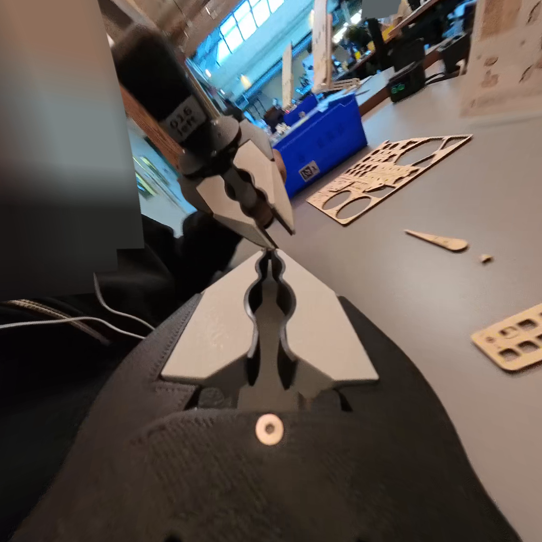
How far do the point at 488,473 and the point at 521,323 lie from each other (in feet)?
0.26

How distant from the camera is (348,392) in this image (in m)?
0.06

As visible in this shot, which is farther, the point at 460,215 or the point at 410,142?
the point at 410,142

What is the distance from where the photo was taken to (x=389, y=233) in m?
0.25

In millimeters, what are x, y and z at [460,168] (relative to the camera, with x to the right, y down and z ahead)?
(212, -115, 257)

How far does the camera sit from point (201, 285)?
39.3 centimetres

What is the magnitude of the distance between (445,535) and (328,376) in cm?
3.3

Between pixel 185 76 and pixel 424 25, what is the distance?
10.245ft

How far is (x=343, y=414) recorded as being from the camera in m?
0.05

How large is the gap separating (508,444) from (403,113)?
609 millimetres

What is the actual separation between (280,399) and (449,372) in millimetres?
118

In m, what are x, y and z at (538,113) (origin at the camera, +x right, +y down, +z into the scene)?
(0.285, -0.168, 0.245)

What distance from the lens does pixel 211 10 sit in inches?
177.55

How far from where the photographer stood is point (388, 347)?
0.07 m

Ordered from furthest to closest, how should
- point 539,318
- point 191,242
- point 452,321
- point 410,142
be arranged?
point 410,142 → point 191,242 → point 452,321 → point 539,318

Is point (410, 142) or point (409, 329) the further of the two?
point (410, 142)

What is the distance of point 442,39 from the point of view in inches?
92.97

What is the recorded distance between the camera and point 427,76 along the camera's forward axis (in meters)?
0.61

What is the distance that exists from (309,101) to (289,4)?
5.29 m

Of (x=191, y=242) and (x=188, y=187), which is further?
(x=191, y=242)

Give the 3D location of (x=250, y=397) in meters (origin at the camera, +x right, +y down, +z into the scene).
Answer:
(-0.018, 0.113, 0.203)

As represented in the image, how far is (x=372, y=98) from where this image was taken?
2.348ft

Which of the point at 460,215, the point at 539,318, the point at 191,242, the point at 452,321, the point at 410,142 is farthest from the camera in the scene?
the point at 410,142
